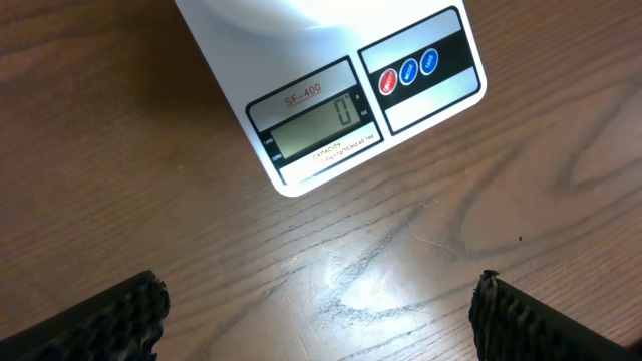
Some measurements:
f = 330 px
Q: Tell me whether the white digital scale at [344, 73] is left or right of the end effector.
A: Right.
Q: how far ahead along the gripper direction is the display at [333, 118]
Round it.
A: About 12 cm.
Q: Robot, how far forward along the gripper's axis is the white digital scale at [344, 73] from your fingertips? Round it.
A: About 13 cm.
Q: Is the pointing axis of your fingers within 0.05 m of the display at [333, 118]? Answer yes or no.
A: Yes.
